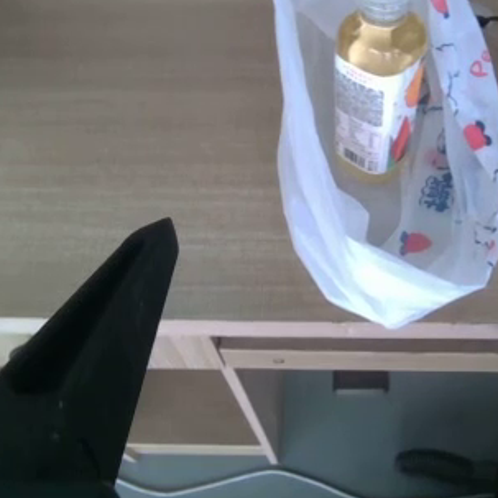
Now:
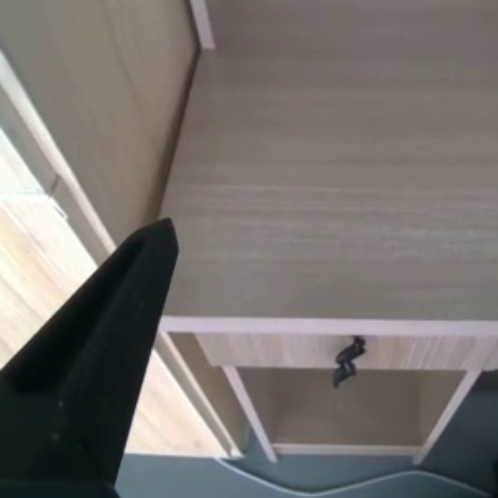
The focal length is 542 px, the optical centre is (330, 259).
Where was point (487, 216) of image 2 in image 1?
[172, 214]
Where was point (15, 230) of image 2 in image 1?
out of view
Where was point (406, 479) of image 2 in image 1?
[263, 478]
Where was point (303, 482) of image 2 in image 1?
[156, 481]
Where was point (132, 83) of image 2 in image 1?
out of view
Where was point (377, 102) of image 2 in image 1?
[107, 102]
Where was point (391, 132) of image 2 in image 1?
[110, 131]
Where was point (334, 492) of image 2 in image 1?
[189, 491]
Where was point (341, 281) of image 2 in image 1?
[1, 281]
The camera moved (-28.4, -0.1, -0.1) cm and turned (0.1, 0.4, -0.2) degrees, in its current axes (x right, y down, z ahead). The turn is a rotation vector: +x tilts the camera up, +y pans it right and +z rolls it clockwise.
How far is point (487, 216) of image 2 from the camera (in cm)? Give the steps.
In image 1: (172, 214)
Lens distortion: small
Without the rotation = (172, 214) rotated by (-0.1, -0.4, 0.2) degrees = (168, 214)
Disparity in x = 168 - 487 = -319 px
Pixels from centre = 168 - 330 = -162 px
Depth = (focal length * move right - pixels from centre * move ahead) / disparity = (542 * (-28.4) - (-162) * (-0.1)) / (-319) = (-15392.8 - 16.2) / (-319) = -15409 / (-319) = 48.3 cm
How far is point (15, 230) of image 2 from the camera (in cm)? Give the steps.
In image 1: out of view, so can't triangulate
Depth ≈ 38.5 cm
